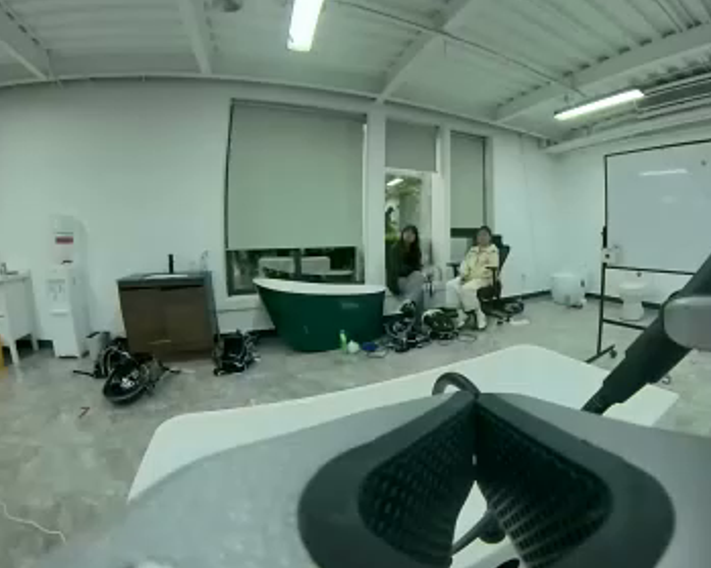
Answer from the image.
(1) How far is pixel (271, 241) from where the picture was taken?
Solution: 3.38 m or so.
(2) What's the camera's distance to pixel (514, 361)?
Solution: It's about 1.20 m away.
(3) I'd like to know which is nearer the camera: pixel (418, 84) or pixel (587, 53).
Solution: Pixel (587, 53).
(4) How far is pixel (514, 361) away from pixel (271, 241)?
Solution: Best guess: 2.79 m.
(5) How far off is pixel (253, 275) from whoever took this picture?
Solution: Depth: 3.41 m.
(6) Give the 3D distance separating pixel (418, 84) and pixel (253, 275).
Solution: Roughly 2.75 m.
